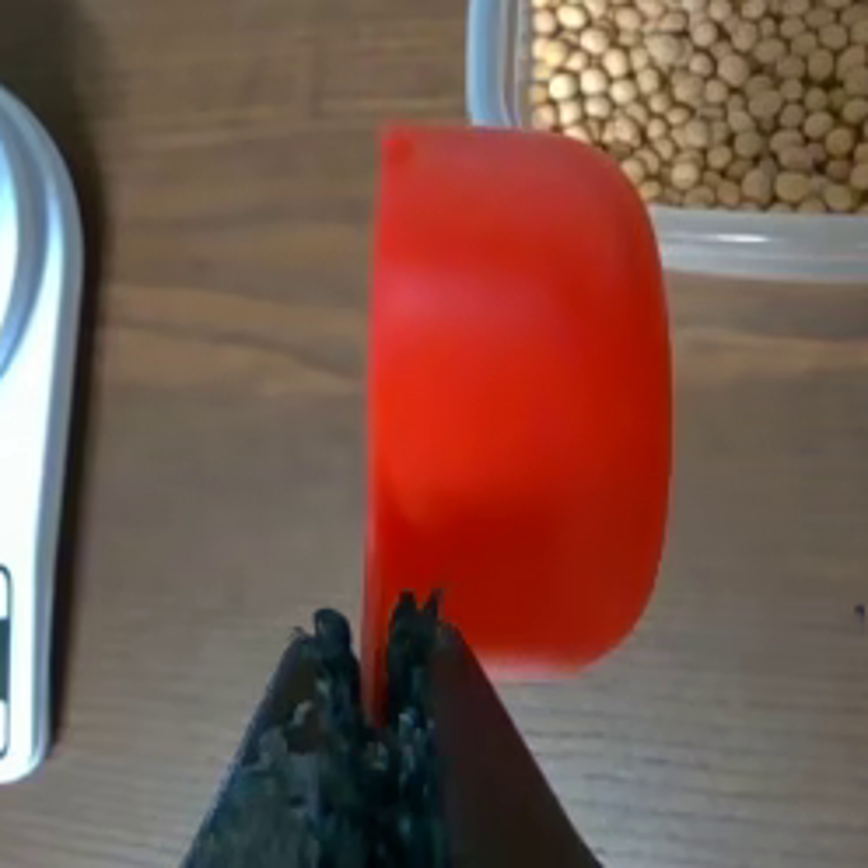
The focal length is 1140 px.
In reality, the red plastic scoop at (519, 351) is 0.03 metres wide.
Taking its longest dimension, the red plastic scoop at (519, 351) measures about 0.06 metres.
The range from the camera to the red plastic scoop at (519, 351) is 0.11 metres.
